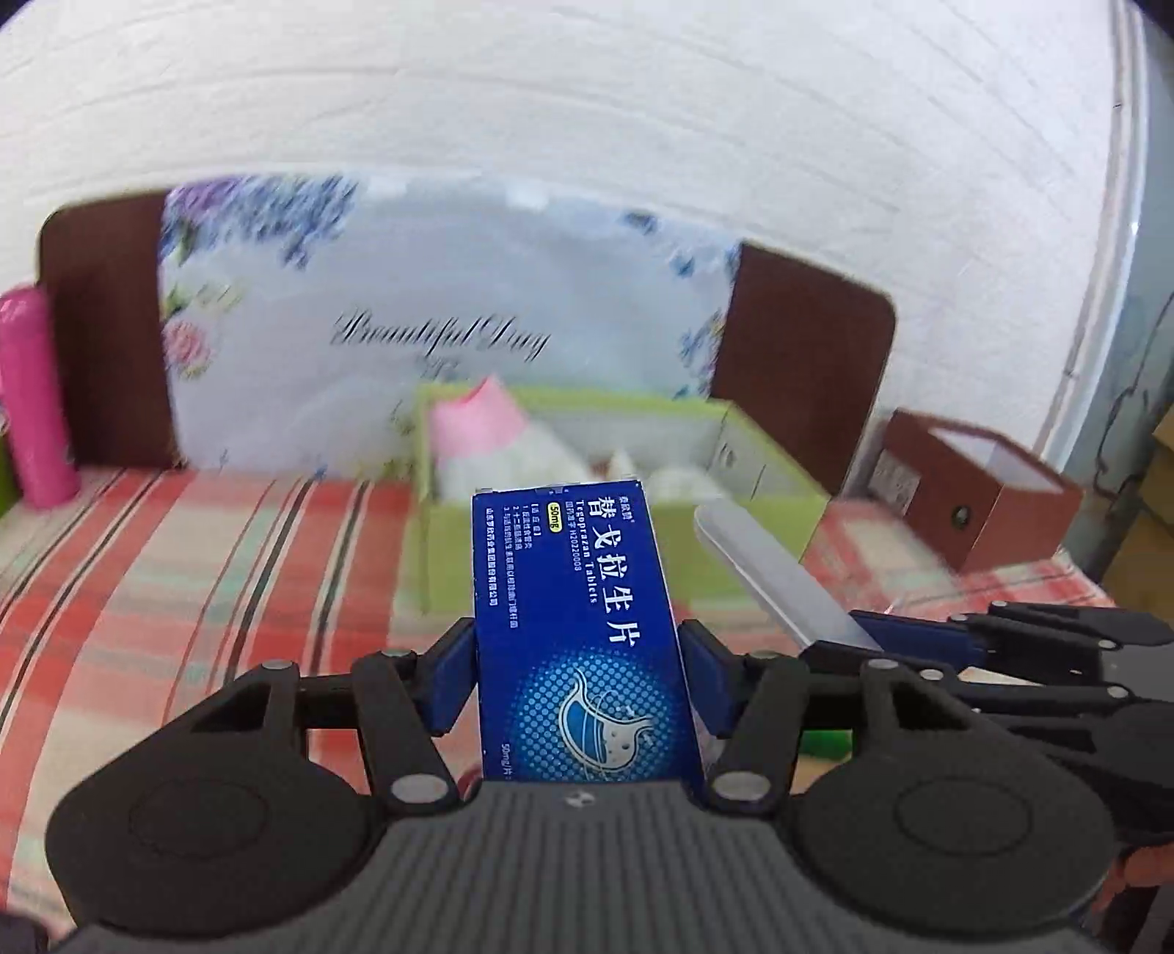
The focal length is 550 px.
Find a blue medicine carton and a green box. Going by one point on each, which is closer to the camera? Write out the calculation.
Blue medicine carton: pixel (585, 697), depth ≈ 12.9 cm
Green box: pixel (711, 435), depth ≈ 49.7 cm
Compare the depths: 12.9 < 49.7
Answer: blue medicine carton
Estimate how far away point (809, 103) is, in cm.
37.5
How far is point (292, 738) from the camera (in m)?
0.07
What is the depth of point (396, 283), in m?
0.38
